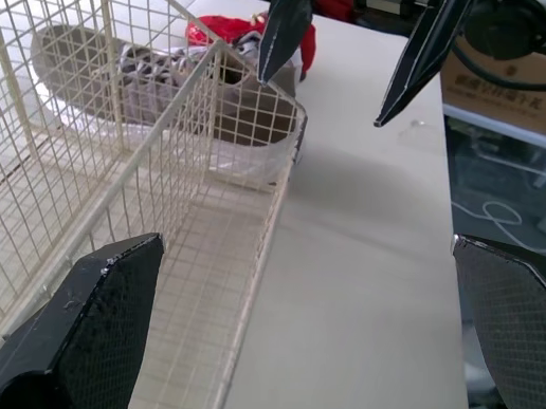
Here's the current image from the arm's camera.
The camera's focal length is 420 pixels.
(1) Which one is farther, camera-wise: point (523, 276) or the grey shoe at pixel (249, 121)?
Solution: My answer is the grey shoe at pixel (249, 121).
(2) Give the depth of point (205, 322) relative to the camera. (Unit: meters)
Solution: Somewhere near 0.279m.
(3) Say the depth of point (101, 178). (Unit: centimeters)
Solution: 35.3cm, roughly.
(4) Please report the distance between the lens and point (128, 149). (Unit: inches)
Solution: That's 14.7in.
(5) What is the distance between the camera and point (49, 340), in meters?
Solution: That's 0.057m.
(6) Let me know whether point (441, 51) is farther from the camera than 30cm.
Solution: no
